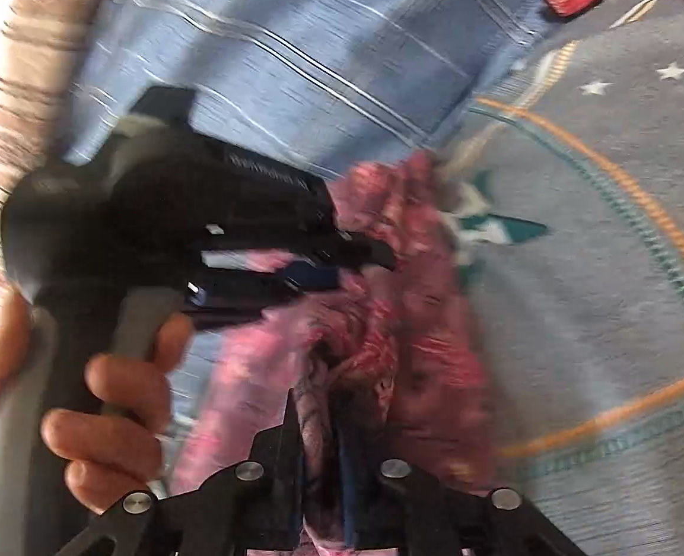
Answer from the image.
Give me the direct distance from pixel (x=68, y=79) to pixel (x=426, y=141).
(A) 268.4 centimetres (B) 83.2 centimetres (C) 149.5 centimetres (D) 46.4 centimetres
D

Tell me which of pixel (x=378, y=526) and pixel (x=426, y=141) sits nearer to the lens.
(A) pixel (x=378, y=526) (B) pixel (x=426, y=141)
A

From the camera's viewpoint, is pixel (x=289, y=505) closer in than pixel (x=584, y=157)?
(A) Yes (B) No
A

Work out how far pixel (x=453, y=497) is from the camera's viewpoint.
(A) 7.2 centimetres (B) 15.5 centimetres (C) 33.4 centimetres
A

